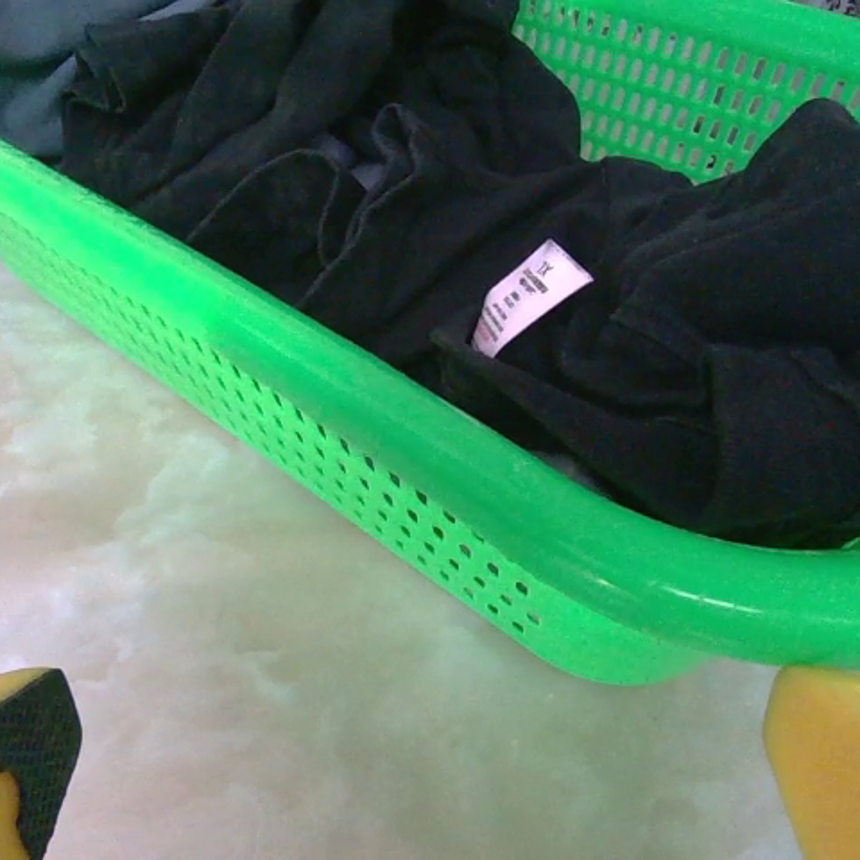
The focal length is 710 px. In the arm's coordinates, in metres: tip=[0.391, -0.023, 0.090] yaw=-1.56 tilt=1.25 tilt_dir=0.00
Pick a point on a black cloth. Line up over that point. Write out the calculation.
Black cloth: pixel (778, 305)
Where the gripper would land: below the picture
Gap right in the picture ≈ 0.068 m
Gap up in the picture ≈ 0.070 m
Picture right, in the arm's axes = (cos(yaw), sin(yaw)) = (cos(-1.56), sin(-1.56)) = (0.011, -1.000)
Picture up, in the arm's axes = (-sin(yaw), cos(yaw)) = (1.000, 0.011)
Move = gap right · picture right + gap up · picture up = 0.068 · (0.011, -1.000) + 0.070 · (1.000, 0.011) = (0.071, -0.067) m
New position = tip + move = (0.391, -0.023) + (0.071, -0.067) = (0.462, -0.090) m
Length of the move = √(0.071² + (-0.067)²) = 0.098 m
Lined up before the move (within 0.02 m)? 0.098 ≥ 0.02, so no
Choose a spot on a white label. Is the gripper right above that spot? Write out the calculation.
White label: pixel (529, 292)
Where the gripper would land: below the picture
Gap right in the picture ≈ 0.027 m
Gap up in the picture ≈ 0.106 m
Picture right, in the arm's axes = (cos(yaw), sin(yaw)) = (cos(-1.56), sin(-1.56)) = (0.011, -1.000)
Picture up, in the arm's axes = (-sin(yaw), cos(yaw)) = (1.000, 0.011)
Move = gap right · picture right + gap up · picture up = 0.027 · (0.011, -1.000) + 0.106 · (1.000, 0.011) = (0.106, -0.026) m
New position = tip + move = (0.391, -0.023) + (0.106, -0.026) = (0.497, -0.049) m
Length of the move = √(0.106² + (-0.026)²) = 0.109 m
Lined up (within 0.02 m)? 0.109 ≥ 0.02, so no
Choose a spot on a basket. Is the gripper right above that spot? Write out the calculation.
Basket: pixel (384, 448)
Where the gripper would land: below the picture
Gap right in the picture ≈ -0.007 m
Gap up in the picture ≈ 0.035 m
Picture right, in the arm's axes = (cos(yaw), sin(yaw)) = (cos(-1.56), sin(-1.56)) = (0.011, -1.000)
Picture up, in the arm's axes = (-sin(yaw), cos(yaw)) = (1.000, 0.011)
Move = gap right · picture right + gap up · picture up = -0.007 · (0.011, -1.000) + 0.035 · (1.000, 0.011) = (0.035, 0.007) m
New position = tip + move = (0.391, -0.023) + (0.035, 0.007) = (0.426, -0.016) m
Length of the move = √(0.035² + 0.007²) = 0.036 m
Lined up (within 0.02 m)? 0.036 ≥ 0.02, so no
